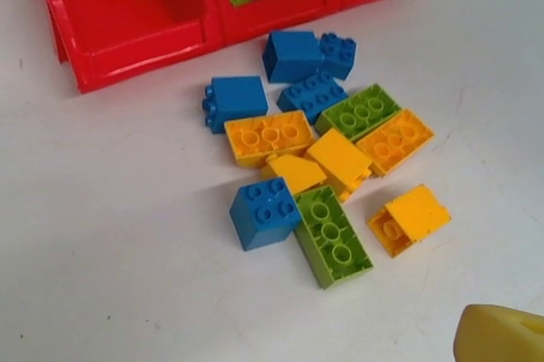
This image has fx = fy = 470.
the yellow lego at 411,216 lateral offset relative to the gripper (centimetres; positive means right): 13.3
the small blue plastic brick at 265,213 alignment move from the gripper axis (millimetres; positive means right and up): (31, -88)
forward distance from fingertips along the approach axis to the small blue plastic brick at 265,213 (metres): 0.181
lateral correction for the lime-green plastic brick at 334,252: right
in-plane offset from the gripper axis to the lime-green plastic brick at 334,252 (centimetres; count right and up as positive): (7.9, -12.1)
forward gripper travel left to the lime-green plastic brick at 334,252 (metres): 0.186
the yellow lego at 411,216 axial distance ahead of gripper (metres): 0.201
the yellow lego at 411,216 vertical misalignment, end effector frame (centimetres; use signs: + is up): -10.2
